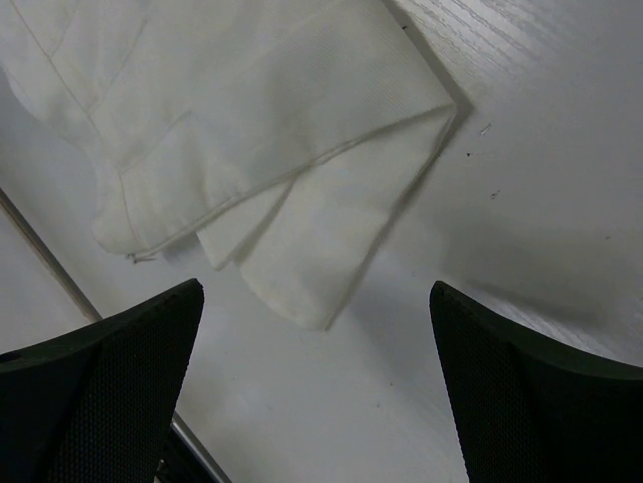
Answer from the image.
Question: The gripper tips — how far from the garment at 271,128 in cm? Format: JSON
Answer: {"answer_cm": 7.1}

